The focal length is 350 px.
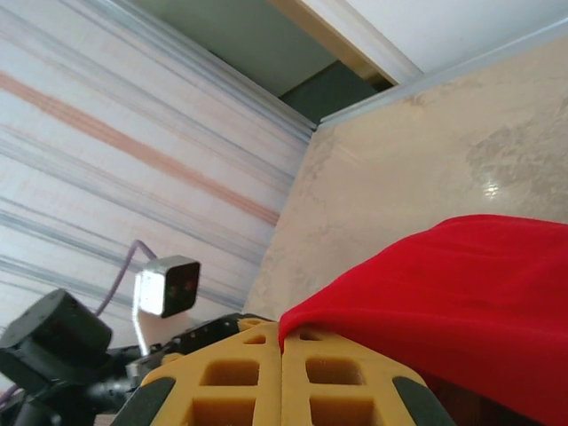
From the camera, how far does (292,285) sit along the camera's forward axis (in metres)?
0.644

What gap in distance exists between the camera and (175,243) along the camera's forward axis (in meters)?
0.769

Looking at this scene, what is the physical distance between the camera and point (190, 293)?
29.0 centimetres

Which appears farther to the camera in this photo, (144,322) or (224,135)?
(224,135)

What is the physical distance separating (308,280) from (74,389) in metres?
0.390

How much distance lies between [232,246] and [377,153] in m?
0.406

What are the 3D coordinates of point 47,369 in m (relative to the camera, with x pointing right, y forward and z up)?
(-0.180, 0.266, -0.122)

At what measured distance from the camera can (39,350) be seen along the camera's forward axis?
0.854 ft

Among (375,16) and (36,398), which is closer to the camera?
(36,398)

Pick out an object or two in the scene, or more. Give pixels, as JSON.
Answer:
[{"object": "t-shirt", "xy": [461, 285]}]

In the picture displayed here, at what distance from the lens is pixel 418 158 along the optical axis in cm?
51.1

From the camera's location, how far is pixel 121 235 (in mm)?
718

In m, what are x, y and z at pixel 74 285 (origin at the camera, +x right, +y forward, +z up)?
(-0.405, 0.679, -0.146)

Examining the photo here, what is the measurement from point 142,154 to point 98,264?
0.794ft

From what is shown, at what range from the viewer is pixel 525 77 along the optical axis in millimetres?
416

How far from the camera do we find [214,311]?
80.6 cm

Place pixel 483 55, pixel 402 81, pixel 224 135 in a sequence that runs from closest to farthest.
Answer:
pixel 483 55 → pixel 402 81 → pixel 224 135

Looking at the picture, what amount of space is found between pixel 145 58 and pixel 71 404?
67.4 centimetres
